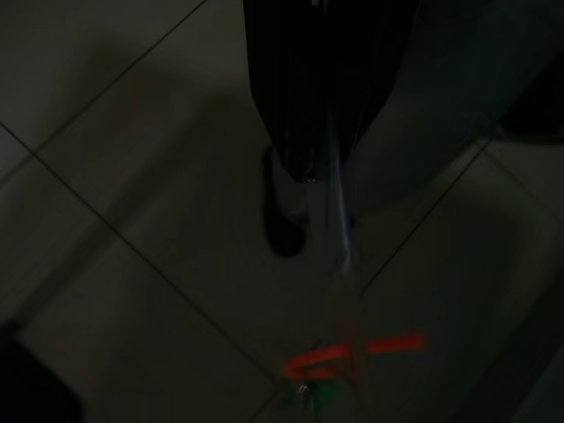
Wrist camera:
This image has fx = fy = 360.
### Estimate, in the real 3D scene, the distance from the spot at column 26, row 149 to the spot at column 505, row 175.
Around 89.5 centimeters, point to point.

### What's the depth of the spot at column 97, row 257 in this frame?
63.0 centimeters or so.

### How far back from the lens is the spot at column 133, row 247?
63.7 centimeters from the camera.

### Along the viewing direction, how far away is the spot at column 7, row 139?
Looks like 64.5 centimeters.

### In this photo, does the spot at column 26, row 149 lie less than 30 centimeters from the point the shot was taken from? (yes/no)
no

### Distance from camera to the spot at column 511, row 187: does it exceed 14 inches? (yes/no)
yes

